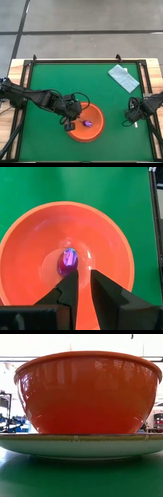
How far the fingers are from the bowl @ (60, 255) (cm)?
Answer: 24.1 centimeters
